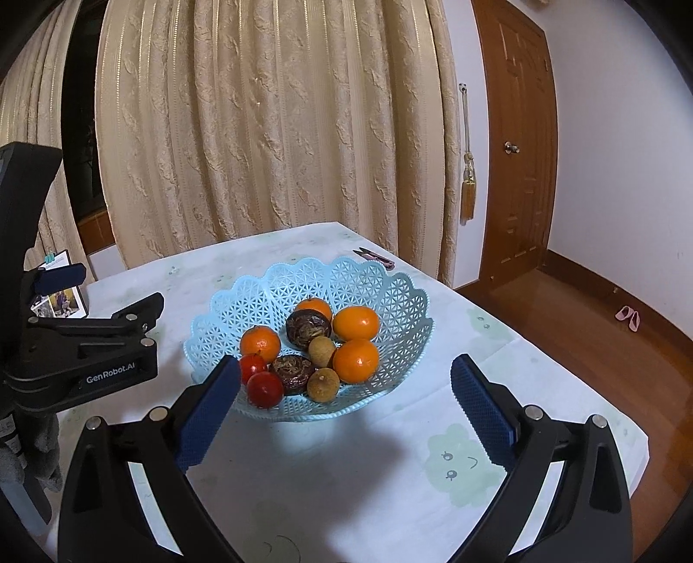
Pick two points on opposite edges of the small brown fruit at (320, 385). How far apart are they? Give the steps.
Actual size ~ 2.4 cm
Edges: (307, 385), (339, 385)
Size in pixels = 339 - 307 = 32 px
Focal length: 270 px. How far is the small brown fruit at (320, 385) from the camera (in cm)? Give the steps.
Distance from the camera = focal length * actual size / size in pixels = 270 * 2.4 / 32 = 20.2 cm
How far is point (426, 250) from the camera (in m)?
0.96
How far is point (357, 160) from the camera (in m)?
0.77
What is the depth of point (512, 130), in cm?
112.5
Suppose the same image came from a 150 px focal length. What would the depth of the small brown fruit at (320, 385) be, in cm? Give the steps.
Distance from the camera = focal length * actual size / size in pixels = 150 * 2.4 / 32 = 11.2 cm
